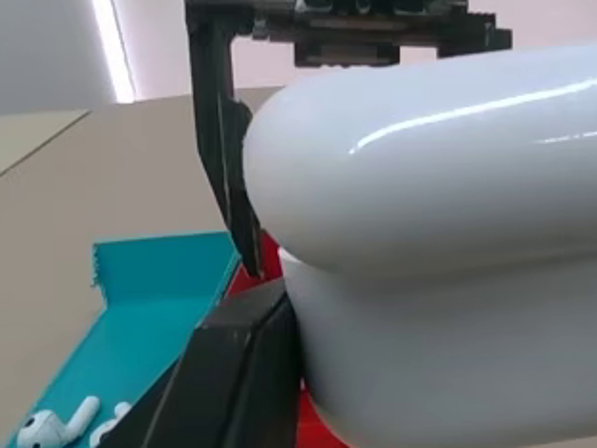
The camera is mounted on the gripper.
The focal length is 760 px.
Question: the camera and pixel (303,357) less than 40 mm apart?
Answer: No

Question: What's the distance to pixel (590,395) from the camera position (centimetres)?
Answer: 8.3 cm

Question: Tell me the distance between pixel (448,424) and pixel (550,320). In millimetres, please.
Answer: 18 mm

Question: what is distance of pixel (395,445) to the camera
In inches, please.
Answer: 3.5 in

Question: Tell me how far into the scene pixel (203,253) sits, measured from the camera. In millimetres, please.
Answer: 339 mm

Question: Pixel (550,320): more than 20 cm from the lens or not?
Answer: No

